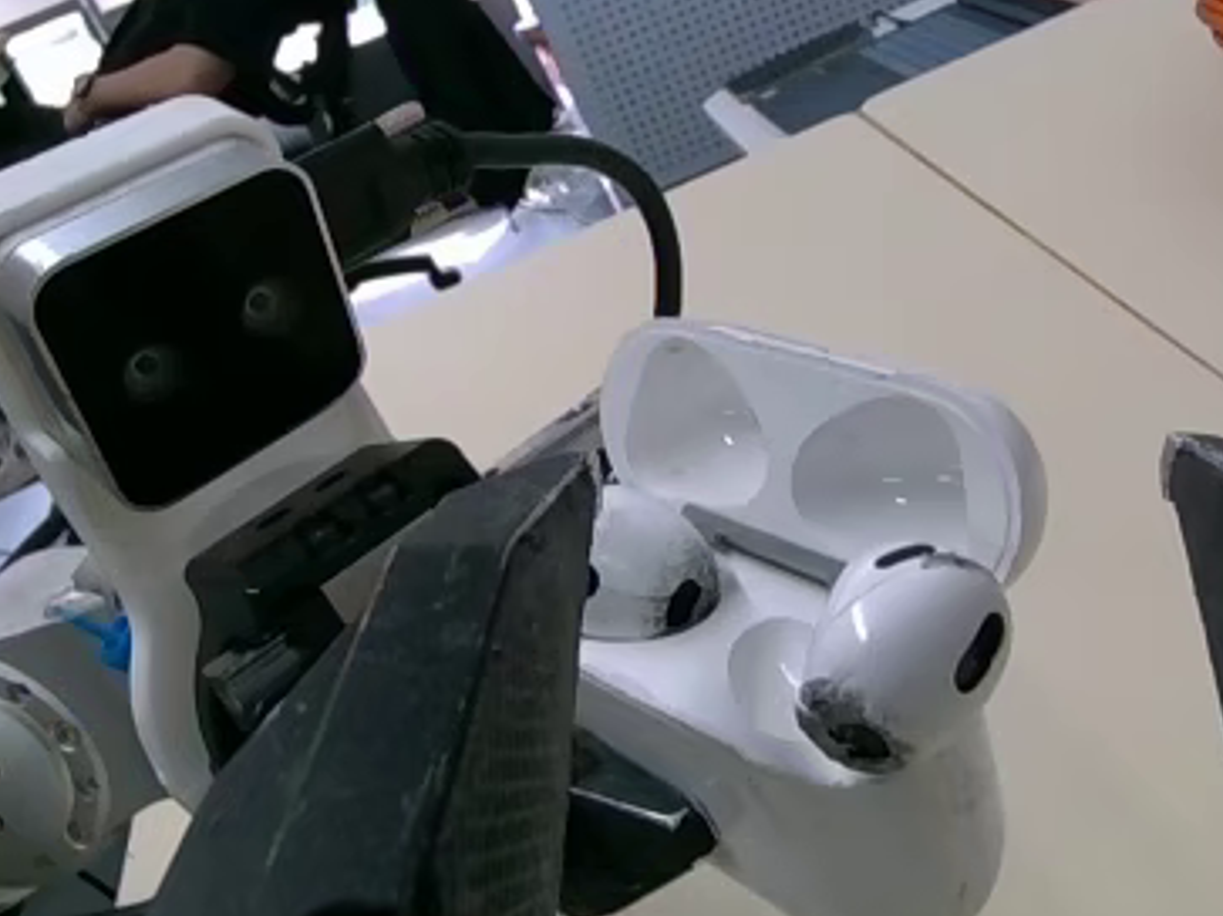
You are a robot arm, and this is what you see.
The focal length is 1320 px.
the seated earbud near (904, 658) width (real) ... 17 mm
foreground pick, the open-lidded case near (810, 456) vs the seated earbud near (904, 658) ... the seated earbud
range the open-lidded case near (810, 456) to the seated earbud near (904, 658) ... 33 mm
